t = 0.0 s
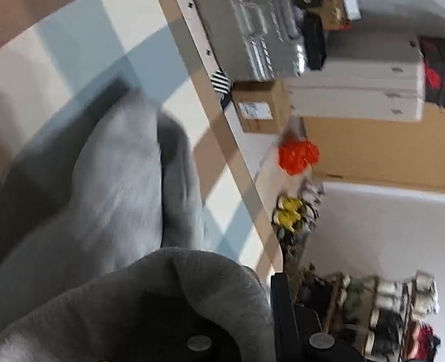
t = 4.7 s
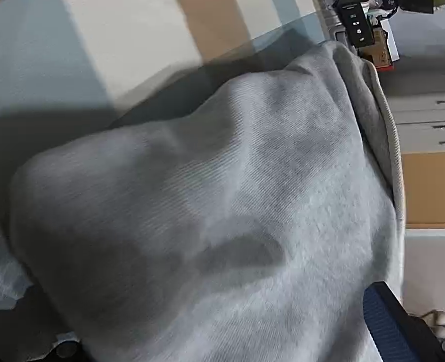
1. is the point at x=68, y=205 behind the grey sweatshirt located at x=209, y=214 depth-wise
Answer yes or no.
no
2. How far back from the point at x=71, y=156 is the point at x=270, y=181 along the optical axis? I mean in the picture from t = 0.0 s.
by 1.367 m
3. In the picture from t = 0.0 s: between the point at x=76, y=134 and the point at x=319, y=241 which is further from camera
Looks like the point at x=319, y=241.
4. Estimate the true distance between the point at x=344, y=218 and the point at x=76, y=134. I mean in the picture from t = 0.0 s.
About 1.878 m.
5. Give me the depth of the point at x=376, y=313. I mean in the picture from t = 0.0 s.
1.148 m from the camera.
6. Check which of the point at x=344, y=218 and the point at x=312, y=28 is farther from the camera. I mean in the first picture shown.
The point at x=344, y=218 sits farther back.
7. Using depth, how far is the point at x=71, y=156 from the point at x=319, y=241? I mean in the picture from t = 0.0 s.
The distance is about 1.795 m.
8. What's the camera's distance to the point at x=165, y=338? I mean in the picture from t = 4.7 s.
It's about 0.076 m away.
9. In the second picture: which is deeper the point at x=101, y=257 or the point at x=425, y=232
The point at x=425, y=232 lies farther out.
